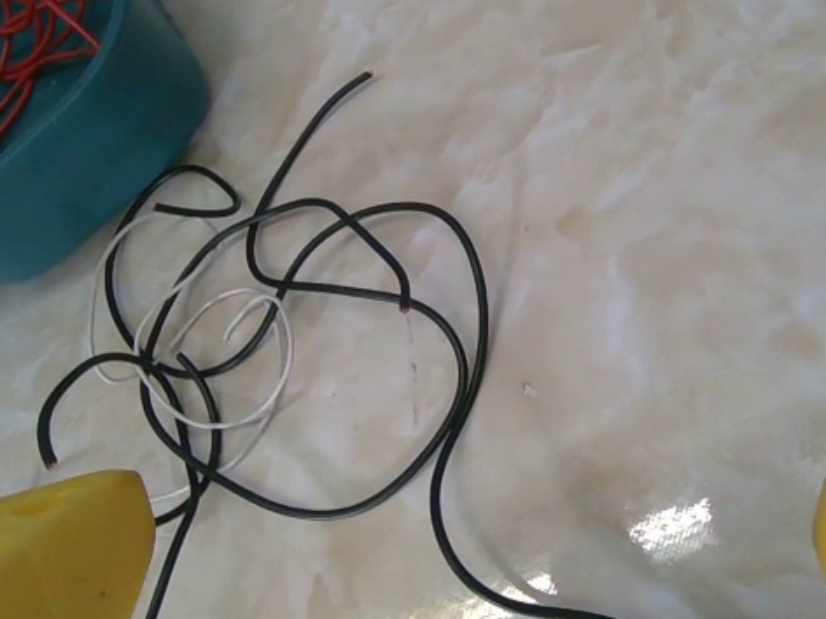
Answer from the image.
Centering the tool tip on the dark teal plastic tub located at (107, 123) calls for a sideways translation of 14.3 centimeters left.
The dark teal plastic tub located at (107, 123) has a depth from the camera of 26.3 centimeters.
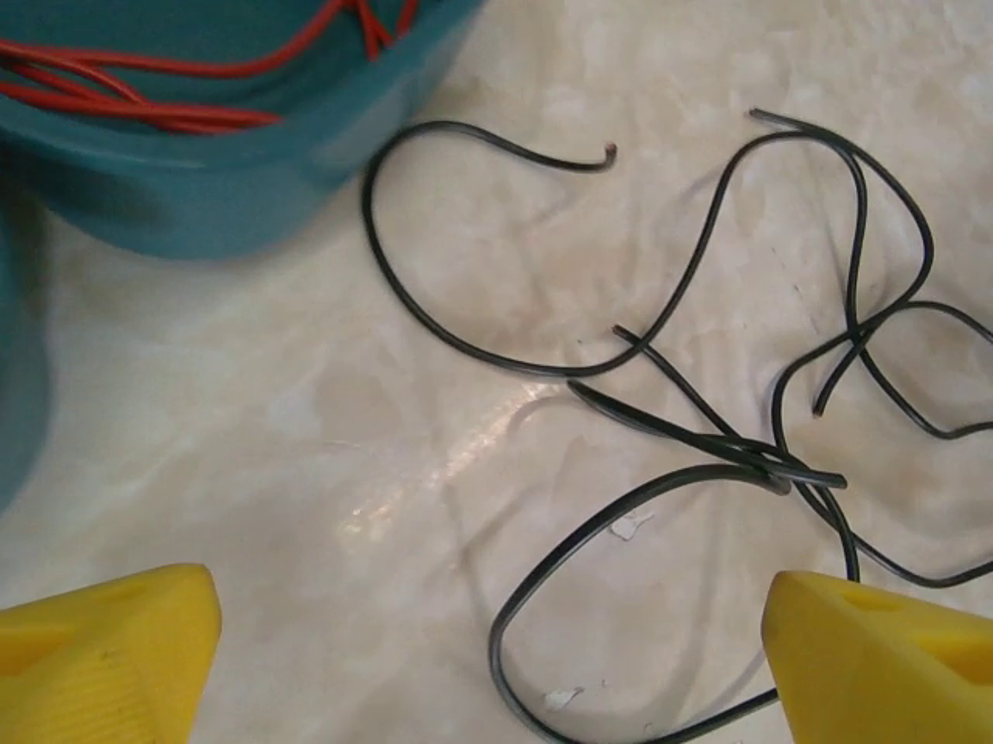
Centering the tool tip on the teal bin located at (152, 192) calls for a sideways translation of 6.2 centimeters left.
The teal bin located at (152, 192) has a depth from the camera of 11.0 centimeters.
